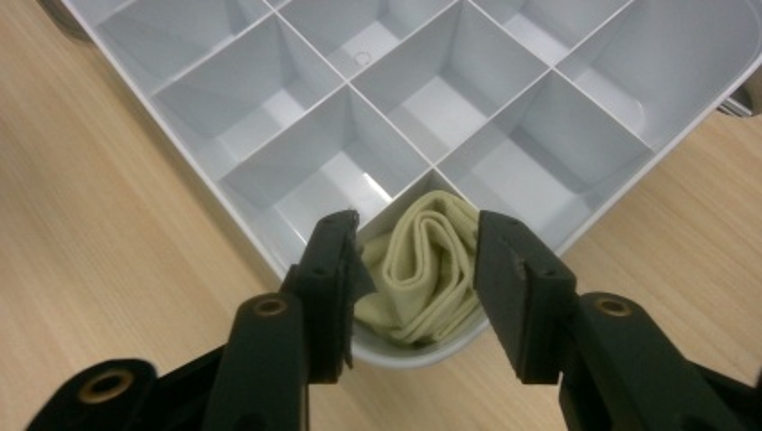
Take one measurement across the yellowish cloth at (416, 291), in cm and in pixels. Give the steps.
Real size ≈ 6.0 cm
Opposite edges: (416, 200), (416, 343)
Apparent size = 343 − 200 = 143 px
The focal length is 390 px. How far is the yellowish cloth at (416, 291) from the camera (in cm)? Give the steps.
Depth = focal length × real size / apparent size = 390 × 6.0 / 143 = 16.4 cm
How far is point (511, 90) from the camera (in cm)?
22.8
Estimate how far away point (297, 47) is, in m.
0.215
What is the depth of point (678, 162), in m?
0.230
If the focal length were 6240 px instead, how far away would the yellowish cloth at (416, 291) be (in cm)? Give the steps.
Depth = focal length × real size / apparent size = 6240 × 6.0 / 143 = 261.8 cm
